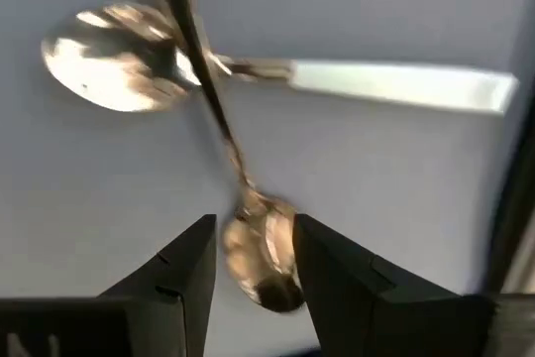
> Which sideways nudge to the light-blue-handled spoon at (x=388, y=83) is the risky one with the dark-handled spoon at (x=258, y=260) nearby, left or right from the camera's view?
Left
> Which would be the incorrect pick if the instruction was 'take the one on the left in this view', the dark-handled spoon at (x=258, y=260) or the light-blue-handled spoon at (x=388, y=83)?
The light-blue-handled spoon
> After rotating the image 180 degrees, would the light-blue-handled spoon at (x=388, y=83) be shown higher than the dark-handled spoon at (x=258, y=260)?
No
